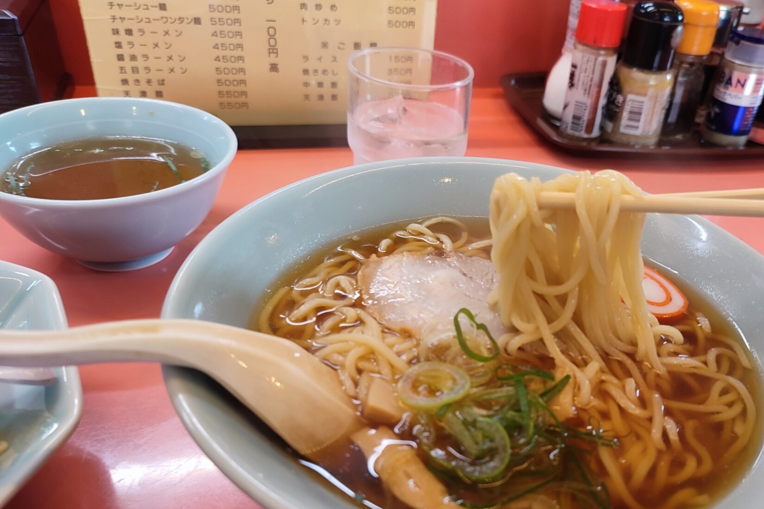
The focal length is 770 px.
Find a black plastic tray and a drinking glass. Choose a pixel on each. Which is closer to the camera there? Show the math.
Black plastic tray: pixel (692, 147), depth ≈ 49.5 cm
Drinking glass: pixel (407, 103), depth ≈ 41.7 cm
Depths: 41.7 < 49.5
Closer to the camera: drinking glass
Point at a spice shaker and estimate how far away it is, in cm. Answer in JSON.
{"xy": [643, 75], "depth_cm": 44.7}
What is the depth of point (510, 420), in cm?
27.2
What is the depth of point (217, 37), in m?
0.410
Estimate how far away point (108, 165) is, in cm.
35.0
